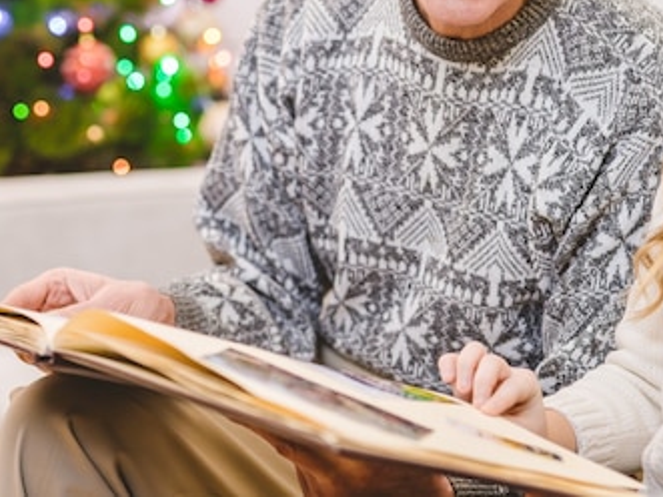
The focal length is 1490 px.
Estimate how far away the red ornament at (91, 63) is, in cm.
299.4
